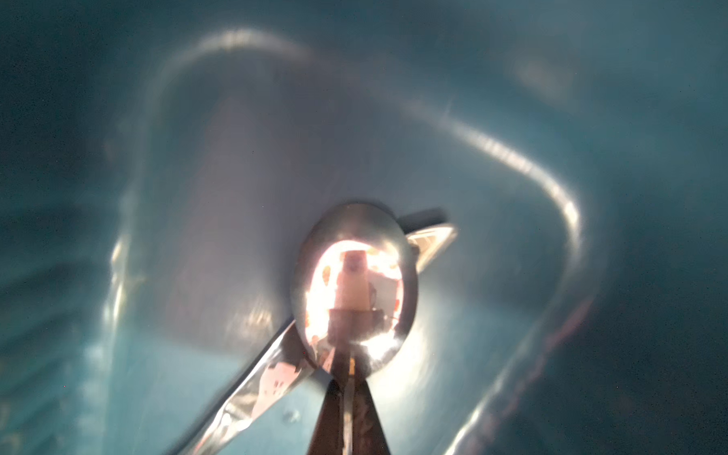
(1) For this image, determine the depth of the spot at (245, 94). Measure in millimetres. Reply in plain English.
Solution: The distance between the lens and the spot at (245, 94) is 67 millimetres.
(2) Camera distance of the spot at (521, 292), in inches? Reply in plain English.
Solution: The estimated depth of the spot at (521, 292) from the camera is 3.5 inches.
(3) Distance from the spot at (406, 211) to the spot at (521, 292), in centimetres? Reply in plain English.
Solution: The actual distance between the spot at (521, 292) and the spot at (406, 211) is close to 4.6 centimetres.
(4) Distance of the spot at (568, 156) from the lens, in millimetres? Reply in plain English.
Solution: The range from the camera to the spot at (568, 156) is 76 millimetres.
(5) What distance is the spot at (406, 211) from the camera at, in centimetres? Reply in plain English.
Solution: From the lens, the spot at (406, 211) is about 7.8 centimetres away.
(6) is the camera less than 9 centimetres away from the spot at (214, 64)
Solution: Yes.
